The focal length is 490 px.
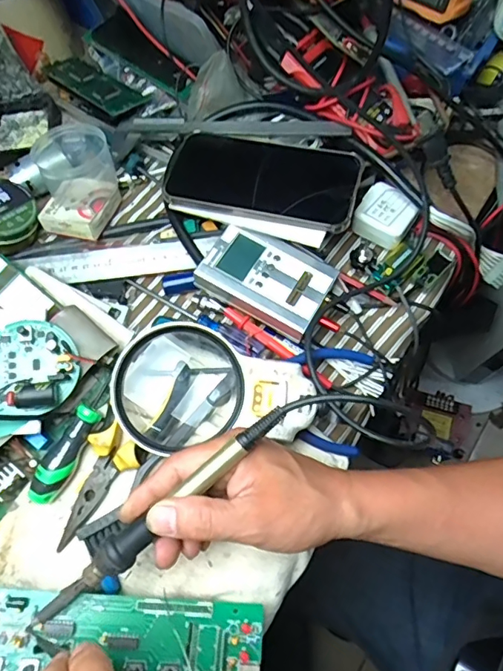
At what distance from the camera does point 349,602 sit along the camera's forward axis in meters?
0.51

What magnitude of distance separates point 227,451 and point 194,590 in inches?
4.98

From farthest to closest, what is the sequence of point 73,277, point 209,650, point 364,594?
point 364,594
point 73,277
point 209,650

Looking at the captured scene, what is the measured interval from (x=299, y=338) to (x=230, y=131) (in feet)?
0.66

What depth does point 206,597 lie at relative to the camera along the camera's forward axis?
350 mm

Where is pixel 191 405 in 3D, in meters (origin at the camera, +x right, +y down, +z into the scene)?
(-0.049, 0.057, 0.400)

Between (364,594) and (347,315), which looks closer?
(347,315)

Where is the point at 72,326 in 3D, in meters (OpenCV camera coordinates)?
(-0.140, -0.007, 0.385)

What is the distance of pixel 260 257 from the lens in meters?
0.41

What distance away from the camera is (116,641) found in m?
0.32

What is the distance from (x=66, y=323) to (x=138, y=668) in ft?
0.80

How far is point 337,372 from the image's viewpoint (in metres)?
0.41

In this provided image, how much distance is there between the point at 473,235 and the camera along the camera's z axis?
0.44 metres

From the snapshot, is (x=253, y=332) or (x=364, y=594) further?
(x=364, y=594)

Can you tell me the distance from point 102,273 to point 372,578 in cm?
39.3

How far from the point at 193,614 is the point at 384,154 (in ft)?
1.30

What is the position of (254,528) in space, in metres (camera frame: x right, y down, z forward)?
(0.002, 0.112, 0.287)

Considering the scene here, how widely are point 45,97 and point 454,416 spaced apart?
83.9 cm

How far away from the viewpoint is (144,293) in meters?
0.44

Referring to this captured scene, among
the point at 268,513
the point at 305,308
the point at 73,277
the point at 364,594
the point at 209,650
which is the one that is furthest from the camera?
the point at 364,594

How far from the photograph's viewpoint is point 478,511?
0.32 metres

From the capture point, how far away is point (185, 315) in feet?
1.42

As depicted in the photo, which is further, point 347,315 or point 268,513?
point 347,315
